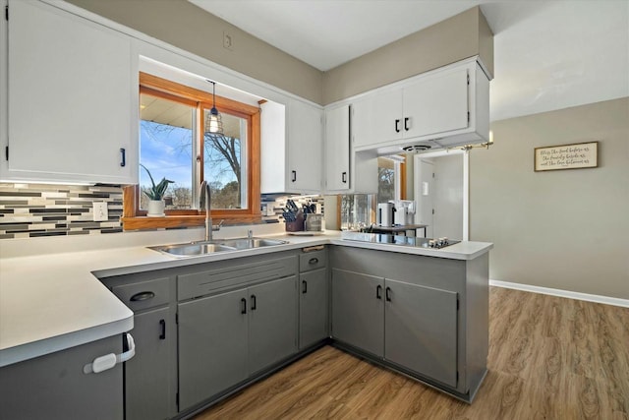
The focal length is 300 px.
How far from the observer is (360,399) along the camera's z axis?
1.80 meters

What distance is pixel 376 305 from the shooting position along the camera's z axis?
7.04 feet

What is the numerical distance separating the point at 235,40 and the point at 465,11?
5.35 feet

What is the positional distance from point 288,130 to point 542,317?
323 centimetres

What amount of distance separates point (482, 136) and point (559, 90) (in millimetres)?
1949

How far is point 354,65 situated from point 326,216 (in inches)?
60.2

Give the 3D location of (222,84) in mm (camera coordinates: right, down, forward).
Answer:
(-663, -908, 2133)

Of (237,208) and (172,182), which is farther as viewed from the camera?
(237,208)

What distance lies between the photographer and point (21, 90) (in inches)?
53.1

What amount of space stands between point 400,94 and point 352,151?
2.06 ft

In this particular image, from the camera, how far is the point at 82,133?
1.52 metres

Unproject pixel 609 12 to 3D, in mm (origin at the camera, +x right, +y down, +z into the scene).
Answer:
(1987, -1329, 1989)

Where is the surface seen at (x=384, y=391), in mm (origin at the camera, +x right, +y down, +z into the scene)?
(445, 1151, 1872)

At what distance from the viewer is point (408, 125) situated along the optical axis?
232 cm

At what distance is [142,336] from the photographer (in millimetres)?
1401

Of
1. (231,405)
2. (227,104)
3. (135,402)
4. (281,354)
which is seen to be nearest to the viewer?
(135,402)

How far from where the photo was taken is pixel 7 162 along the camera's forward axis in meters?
1.33

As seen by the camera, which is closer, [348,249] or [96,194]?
[96,194]

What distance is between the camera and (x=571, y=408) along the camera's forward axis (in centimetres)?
172

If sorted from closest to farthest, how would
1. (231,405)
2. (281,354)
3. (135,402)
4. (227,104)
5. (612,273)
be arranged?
(135,402), (231,405), (281,354), (227,104), (612,273)

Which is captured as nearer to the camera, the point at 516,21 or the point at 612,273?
the point at 516,21

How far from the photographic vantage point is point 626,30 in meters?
2.20

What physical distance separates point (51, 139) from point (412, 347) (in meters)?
2.36
